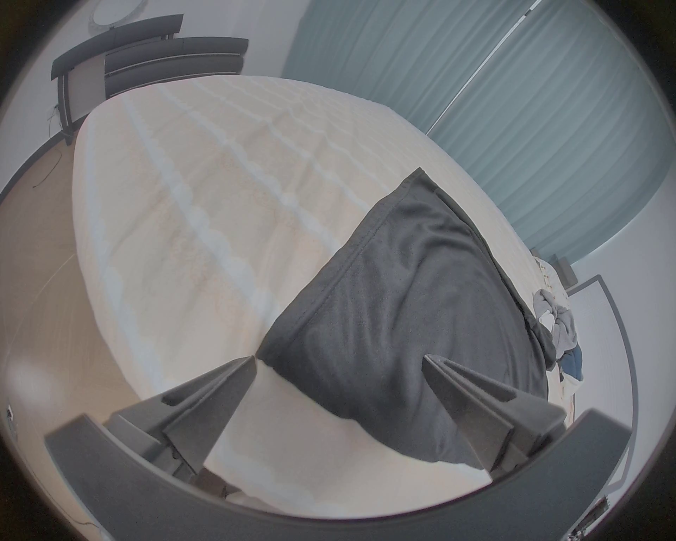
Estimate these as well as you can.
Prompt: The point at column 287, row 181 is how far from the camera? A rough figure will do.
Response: 17 cm.

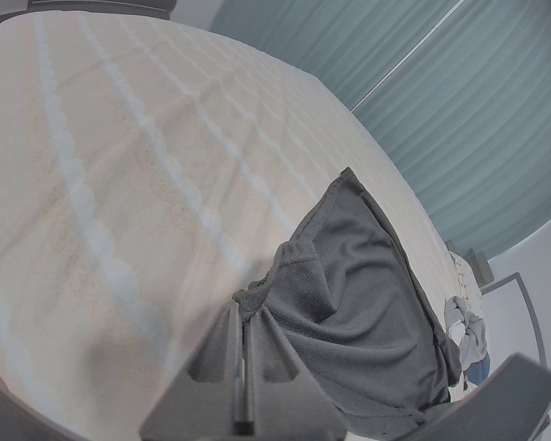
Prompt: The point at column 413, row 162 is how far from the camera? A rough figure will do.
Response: 129 cm.

